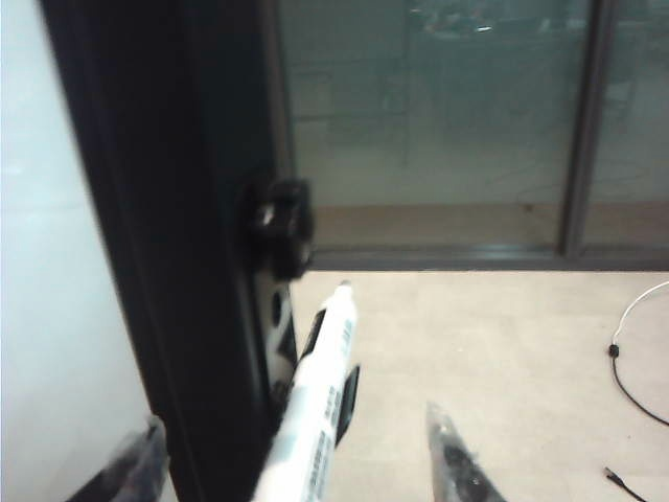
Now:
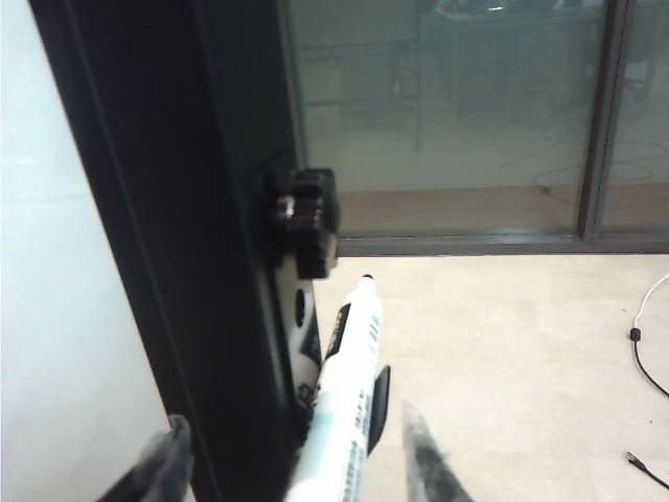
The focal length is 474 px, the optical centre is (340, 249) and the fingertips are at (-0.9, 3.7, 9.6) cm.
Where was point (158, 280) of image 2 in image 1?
[149, 281]
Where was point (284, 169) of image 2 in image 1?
[264, 181]
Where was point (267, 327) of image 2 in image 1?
[245, 326]
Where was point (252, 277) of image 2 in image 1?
[232, 277]
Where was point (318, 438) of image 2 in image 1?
[290, 428]
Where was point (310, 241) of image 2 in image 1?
[285, 247]
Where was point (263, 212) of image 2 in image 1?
[245, 220]
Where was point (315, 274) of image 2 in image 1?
[288, 276]
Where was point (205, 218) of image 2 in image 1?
[192, 224]
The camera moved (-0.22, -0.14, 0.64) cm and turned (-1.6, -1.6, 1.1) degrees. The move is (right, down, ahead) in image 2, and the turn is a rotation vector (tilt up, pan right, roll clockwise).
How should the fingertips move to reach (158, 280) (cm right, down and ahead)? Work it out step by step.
In image 1: (149, 281)
Lens distortion: small
With the camera's turn undone = (149, 281) rotated by (1.6, 1.6, -1.1) degrees = (165, 271)
Parallax in y = 271 - 280 = -9 px, too small to triangulate
Estimated depth ≈ 8.8 cm
Right of the camera = (x - centre x) · depth / focal length = (158 - 340) · 8.8 / 474 = -3.4 cm
Down from the camera = (y - centre y) · depth / focal length = (280 - 249) · 8.8 / 474 = 0.6 cm
Offset = (right, down, depth) - fingertips = (-3.4, 0.6, 8.8) - (-0.9, 3.7, 9.6) = (-2.5, -3.1, -0.8) cm
Between the fingers? no
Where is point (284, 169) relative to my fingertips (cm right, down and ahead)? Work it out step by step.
In image 1: (264, 181)
Lens distortion: small
With the camera's turn undone = (264, 181) rotated by (1.6, 1.6, -1.1) degrees = (276, 169)
Parallax in x = 276 - 284 = -8 px, too small to triangulate
Estimated depth ≈ 9.4 cm
Right of the camera = (x - centre x) · depth / focal length = (284 - 340) · 9.4 / 474 = -1.1 cm
Down from the camera = (y - centre y) · depth / focal length = (169 - 249) · 9.4 / 474 = -1.6 cm
Offset = (right, down, depth) - fingertips = (-1.1, -1.6, 9.4) - (-0.9, 3.7, 9.6) = (-0.2, -5.3, -0.2) cm
Between the fingers? no
